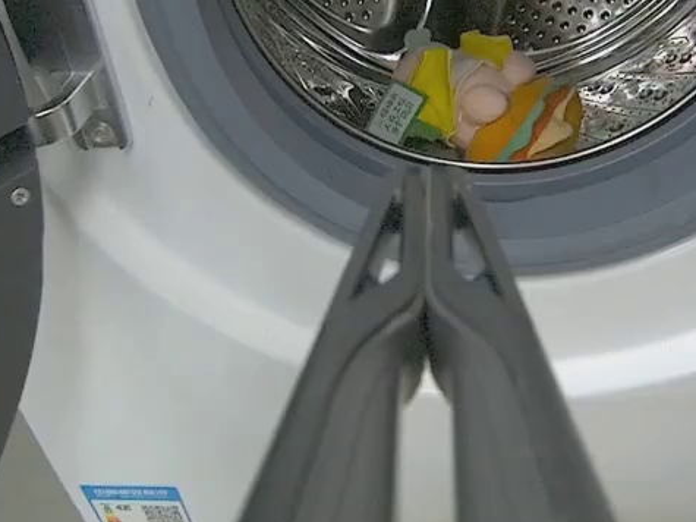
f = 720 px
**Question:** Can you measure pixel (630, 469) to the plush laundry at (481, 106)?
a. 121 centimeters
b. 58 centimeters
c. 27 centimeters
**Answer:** c

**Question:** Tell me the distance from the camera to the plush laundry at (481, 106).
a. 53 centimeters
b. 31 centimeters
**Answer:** a

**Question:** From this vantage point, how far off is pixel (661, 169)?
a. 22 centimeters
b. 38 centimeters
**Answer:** b

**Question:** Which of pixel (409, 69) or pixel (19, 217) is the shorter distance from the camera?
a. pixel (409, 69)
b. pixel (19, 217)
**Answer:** b

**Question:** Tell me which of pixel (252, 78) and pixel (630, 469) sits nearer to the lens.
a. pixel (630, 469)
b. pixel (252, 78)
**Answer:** b

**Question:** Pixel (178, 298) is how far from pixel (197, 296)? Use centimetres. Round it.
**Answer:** 1 centimeter

